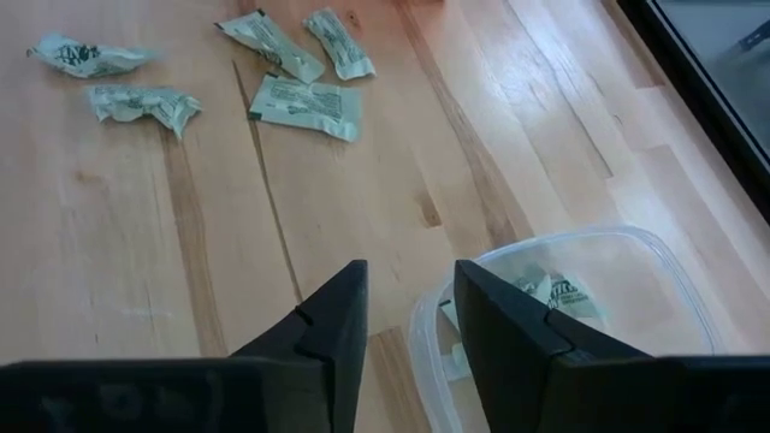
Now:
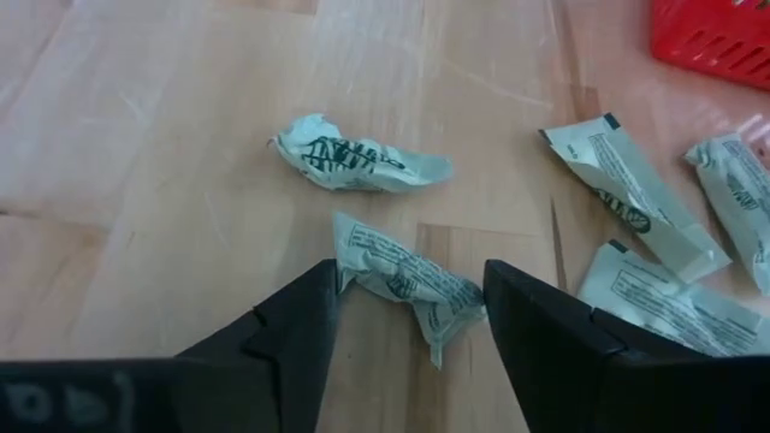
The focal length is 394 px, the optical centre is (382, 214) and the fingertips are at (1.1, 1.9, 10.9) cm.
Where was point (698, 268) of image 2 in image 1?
[312, 75]
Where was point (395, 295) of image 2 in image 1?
[136, 109]
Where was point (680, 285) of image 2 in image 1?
[305, 85]
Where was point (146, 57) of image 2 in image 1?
out of view
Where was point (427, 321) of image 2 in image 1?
[161, 115]
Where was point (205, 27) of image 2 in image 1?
out of view
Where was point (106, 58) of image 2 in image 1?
out of view
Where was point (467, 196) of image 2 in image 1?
[179, 66]
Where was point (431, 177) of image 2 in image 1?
[145, 54]
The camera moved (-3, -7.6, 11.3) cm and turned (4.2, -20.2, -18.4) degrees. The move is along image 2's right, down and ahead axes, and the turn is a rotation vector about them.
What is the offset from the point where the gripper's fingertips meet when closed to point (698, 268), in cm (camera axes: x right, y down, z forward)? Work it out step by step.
Match in image 1: (312, 75)
Lens distortion: small
Without the rotation = (312, 75) rotated by (-4.2, 20.2, 18.4) degrees = (493, 112)
Shift in x = 493 - 698 = -205 px
Pixels from centre = 493 - 382 = 111 px
Depth = (focal length * move right - pixels from centre * move ahead) / shift = (394 * (-3) - 111 * 11.3) / (-205) = (-1182 - 1254.3) / (-205) = -2436.3 / (-205) = 11.9 cm
Right of the camera ~ 9.7 cm
Down from the camera ~ 1.7 cm
Offset = (right, down, depth) - fingertips = (9.7, 1.7, 11.9) - (1.1, 1.9, 10.9) = (8.6, -0.2, 1.0) cm
Is that point where the fingertips would close? no
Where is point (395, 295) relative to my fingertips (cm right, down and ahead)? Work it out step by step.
Match in image 1: (136, 109)
Lens distortion: small
Without the rotation = (136, 109) rotated by (-4.2, 20.2, 18.4) degrees = (334, 108)
Shift in y = 108 - 295 = -187 px
Pixels from centre = 108 - 214 = -106 px
Depth = (focal length * move down - pixels from centre * move ahead) / shift = (394 * (-7.6) - (-106) * 11.3) / (-187) = (-2994.4 - (-1197.8)) / (-187) = -1796.6 / (-187) = 9.6 cm
Right of the camera = (x - centre x) * depth / focal length = (395 - 382) * 9.6 / 394 = 0.3 cm
Down from the camera = (y - centre y) * depth / focal length = (295 - 214) * 9.6 / 394 = 2.0 cm
Offset = (right, down, depth) - fingertips = (0.3, 2.0, 9.6) - (1.1, 1.9, 10.9) = (-0.8, 0.1, -1.3) cm
Is that point where the fingertips would close? yes
